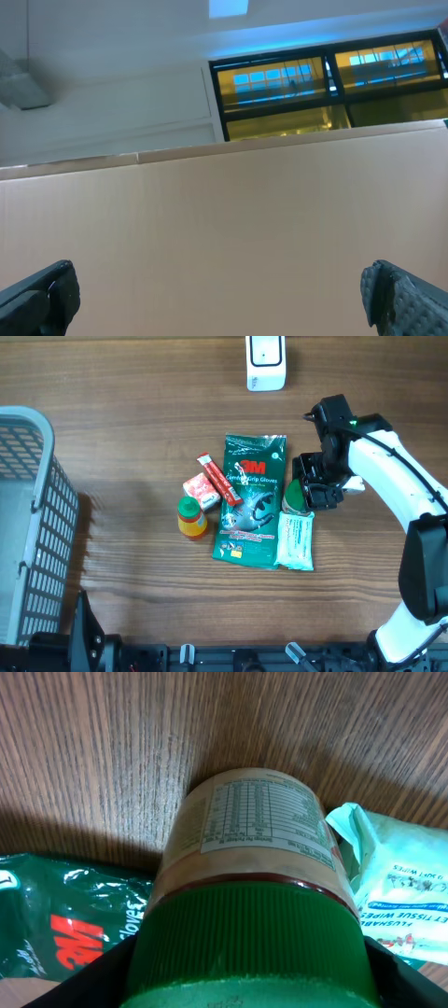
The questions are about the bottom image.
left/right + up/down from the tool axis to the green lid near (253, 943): 0.0 inches right and 1.0 inches up.
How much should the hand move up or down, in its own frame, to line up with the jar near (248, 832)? Around 1.5 inches up, I think.
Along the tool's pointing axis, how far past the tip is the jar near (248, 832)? About 0.3 inches, forward only.
